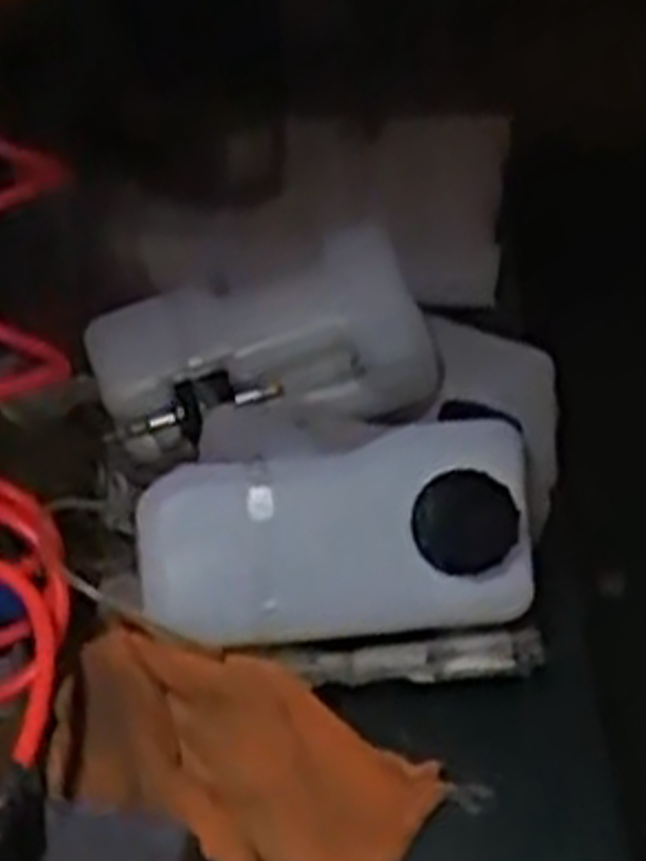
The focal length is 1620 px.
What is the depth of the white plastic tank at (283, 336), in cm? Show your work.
Edges: (108, 412), (418, 306)
Real span: about 26.1 cm
Span in pixels = sqrt((418 - 108)^2 + (412 - 306)^2) = 328 px
Distance from the camera = focal length * real span / span in pixels = 1620 * 26.1 / 328 = 128.9 cm
